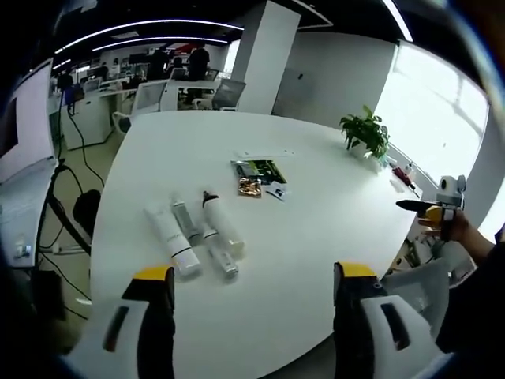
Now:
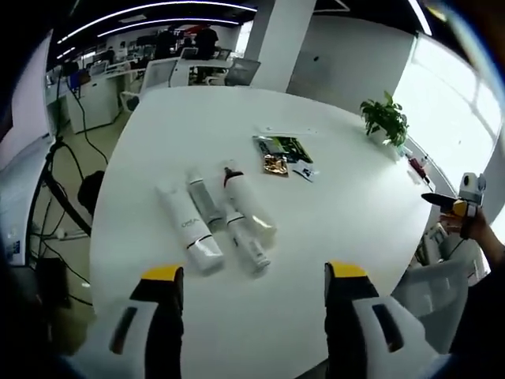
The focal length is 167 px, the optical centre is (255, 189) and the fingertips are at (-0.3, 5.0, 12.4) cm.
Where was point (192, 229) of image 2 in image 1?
[175, 243]
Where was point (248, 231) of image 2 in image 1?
[220, 245]
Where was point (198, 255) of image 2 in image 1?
[179, 264]
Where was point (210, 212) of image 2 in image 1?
[189, 230]
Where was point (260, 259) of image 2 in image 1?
[229, 267]
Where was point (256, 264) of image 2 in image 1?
[225, 271]
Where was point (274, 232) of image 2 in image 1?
[242, 246]
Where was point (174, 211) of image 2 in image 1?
[160, 228]
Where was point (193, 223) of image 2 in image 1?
[176, 238]
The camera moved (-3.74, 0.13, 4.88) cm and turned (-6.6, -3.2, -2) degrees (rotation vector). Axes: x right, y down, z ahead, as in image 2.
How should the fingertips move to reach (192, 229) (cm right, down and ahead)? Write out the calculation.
In image 1: (175, 243)
Lens distortion: too large to triangulate
Depth ≈ 21.6 cm
Right of the camera ≈ -8.8 cm
Down from the camera ≈ 5.6 cm
From the fingertips = (right, down, depth) − fingertips = (-8.8, 5.6, 21.6) − (-0.3, 5.0, 12.4) = (-8.5, 0.6, 9.2) cm
Is that point where the fingertips would close? no
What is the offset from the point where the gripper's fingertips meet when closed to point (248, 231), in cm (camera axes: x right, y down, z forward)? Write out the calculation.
In image 1: (220, 245)
Lens distortion: too large to triangulate
Depth ≈ 24.0 cm
Right of the camera ≈ -1.1 cm
Down from the camera ≈ 6.2 cm
From the fingertips = (right, down, depth) − fingertips = (-1.1, 6.2, 24.0) − (-0.3, 5.0, 12.4) = (-0.8, 1.2, 11.6) cm
Is that point where the fingertips would close? no
